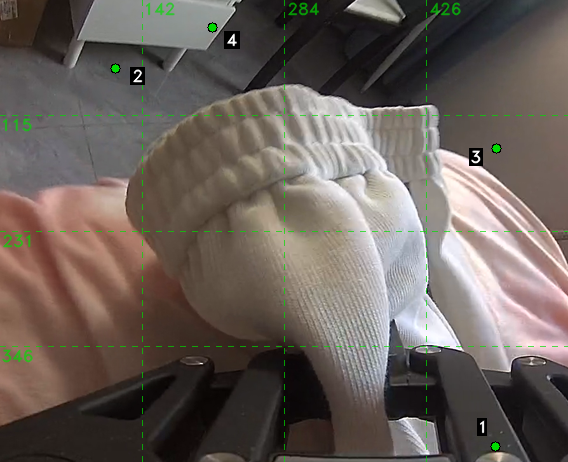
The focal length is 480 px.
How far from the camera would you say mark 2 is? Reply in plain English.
The depth is 110.1 cm.
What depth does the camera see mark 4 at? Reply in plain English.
108.3 cm from the camera.
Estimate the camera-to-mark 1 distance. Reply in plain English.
Close to 6.2 cm.
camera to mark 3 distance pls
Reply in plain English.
Close to 158.5 cm.
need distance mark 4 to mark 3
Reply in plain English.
It comes to 109.5 cm.
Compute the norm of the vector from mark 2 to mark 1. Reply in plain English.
Estimated: 121.9 cm.
